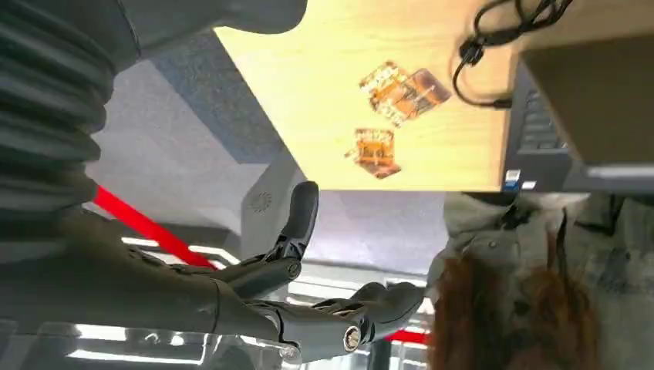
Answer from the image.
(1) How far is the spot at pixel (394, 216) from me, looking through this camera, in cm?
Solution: 245.9 centimeters
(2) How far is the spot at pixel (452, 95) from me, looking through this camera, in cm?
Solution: 39.1 centimeters
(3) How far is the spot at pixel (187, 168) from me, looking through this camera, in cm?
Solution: 243.9 centimeters
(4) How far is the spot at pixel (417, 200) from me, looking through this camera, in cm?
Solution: 219.4 centimeters
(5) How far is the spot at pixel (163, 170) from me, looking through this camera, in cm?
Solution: 255.0 centimeters
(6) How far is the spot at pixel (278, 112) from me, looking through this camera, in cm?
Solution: 48.3 centimeters
